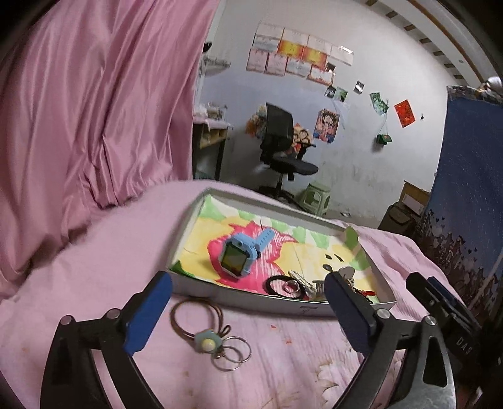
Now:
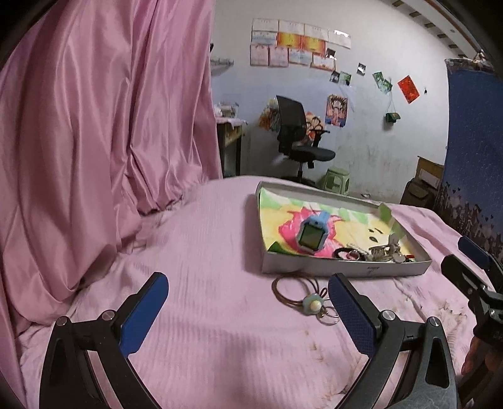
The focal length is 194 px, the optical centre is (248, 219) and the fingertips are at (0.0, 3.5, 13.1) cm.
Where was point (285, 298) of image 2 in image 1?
[179, 327]
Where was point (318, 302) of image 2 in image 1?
[211, 342]
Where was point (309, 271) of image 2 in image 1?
[221, 300]
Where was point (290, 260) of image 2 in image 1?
[195, 284]
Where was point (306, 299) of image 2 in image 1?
[199, 335]
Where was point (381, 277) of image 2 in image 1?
[323, 317]
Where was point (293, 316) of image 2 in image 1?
[180, 350]
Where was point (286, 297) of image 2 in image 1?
[180, 326]
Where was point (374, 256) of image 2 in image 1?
[317, 291]
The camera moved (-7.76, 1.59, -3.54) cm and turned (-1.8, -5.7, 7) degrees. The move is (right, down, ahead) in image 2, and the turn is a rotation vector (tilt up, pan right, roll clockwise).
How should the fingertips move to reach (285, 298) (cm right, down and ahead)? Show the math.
Match in image 1: (179, 327)
Lens distortion: too large to triangulate
Depth by eye ≈ 19.7 cm
Right of the camera ≈ 4.0 cm
Down from the camera ≈ 8.6 cm
From the fingertips = (right, down, depth) - fingertips = (4.0, 8.6, 19.7) - (0.0, 3.5, 13.1) = (4.0, 5.1, 6.6) cm
Between the fingers? no
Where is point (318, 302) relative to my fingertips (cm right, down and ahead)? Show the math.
Match in image 1: (211, 342)
Lens distortion: too large to triangulate
Depth by eye ≈ 17.9 cm
Right of the camera ≈ 7.3 cm
Down from the camera ≈ 8.7 cm
From the fingertips = (right, down, depth) - fingertips = (7.3, 8.7, 17.9) - (0.0, 3.5, 13.1) = (7.3, 5.2, 4.8) cm
Between the fingers? no
